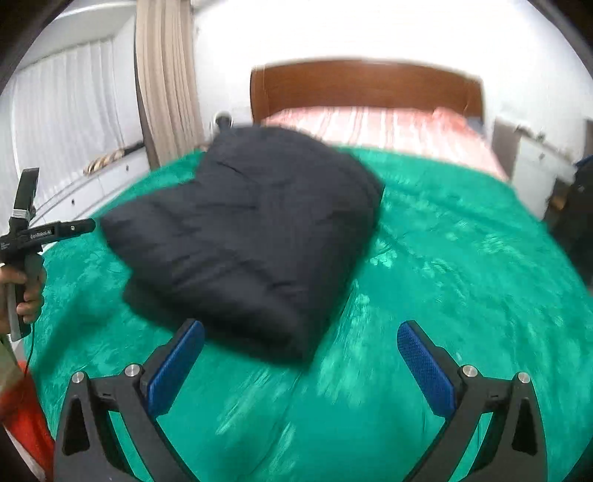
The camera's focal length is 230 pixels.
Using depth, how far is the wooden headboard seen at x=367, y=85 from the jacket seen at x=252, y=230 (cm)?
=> approx. 174.0 centimeters
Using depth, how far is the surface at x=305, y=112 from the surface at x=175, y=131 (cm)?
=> approx. 136.5 centimeters
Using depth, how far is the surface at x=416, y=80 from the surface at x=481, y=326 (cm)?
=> approx. 177.5 centimeters
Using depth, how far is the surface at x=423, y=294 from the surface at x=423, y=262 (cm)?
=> approx. 7.4 centimeters
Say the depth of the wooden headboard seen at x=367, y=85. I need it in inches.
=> approx. 51.6 inches
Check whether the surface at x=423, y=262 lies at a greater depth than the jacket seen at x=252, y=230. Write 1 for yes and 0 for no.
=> 1
